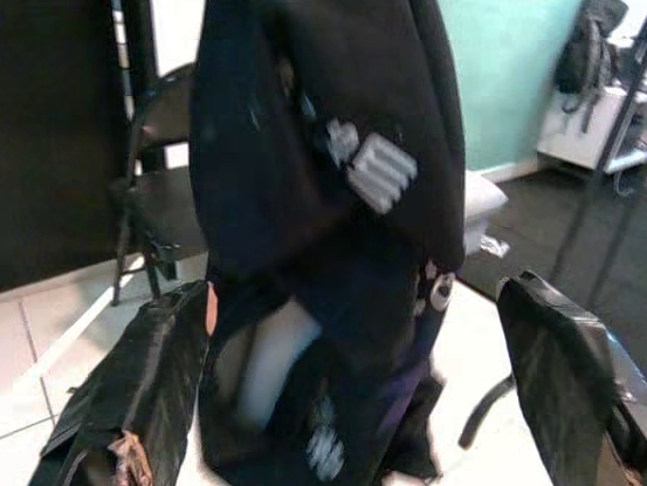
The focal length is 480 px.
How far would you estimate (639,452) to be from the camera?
0.202 ft

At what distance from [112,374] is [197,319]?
1.08 inches

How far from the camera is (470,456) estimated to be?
0.927 m

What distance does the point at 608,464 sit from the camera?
0.218 feet

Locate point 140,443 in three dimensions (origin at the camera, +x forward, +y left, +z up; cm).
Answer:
(6.4, 2.5, -2.8)

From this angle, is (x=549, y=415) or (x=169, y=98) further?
(x=169, y=98)

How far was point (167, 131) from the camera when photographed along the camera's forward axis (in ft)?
2.716

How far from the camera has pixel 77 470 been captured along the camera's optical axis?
58mm

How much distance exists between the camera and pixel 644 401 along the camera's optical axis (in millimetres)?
67

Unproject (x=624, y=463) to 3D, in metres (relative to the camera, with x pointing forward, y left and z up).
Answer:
(0.064, -0.040, -0.029)

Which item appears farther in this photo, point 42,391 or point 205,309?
point 42,391

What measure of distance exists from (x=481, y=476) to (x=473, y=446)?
56 mm

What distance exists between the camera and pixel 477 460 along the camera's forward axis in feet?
3.016

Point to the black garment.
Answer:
(322, 230)

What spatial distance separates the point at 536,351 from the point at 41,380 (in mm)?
1153

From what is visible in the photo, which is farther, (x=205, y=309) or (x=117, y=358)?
(x=205, y=309)

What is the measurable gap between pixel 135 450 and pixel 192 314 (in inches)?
1.25

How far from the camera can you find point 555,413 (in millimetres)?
79
